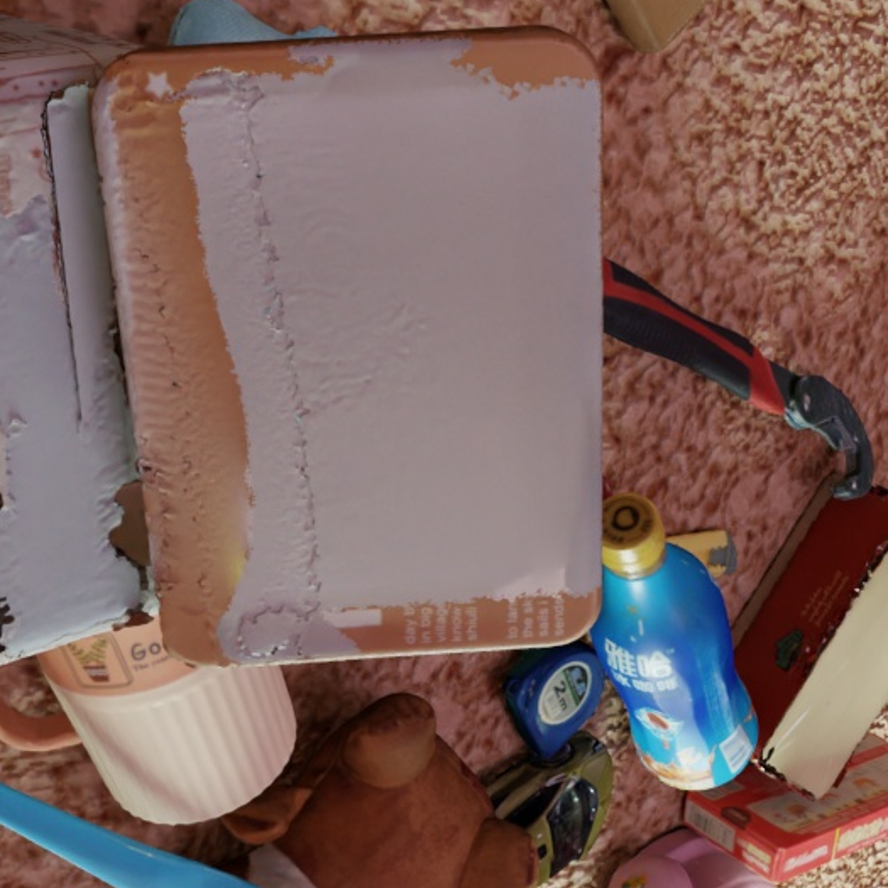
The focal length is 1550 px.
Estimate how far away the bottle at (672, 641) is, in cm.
73.8
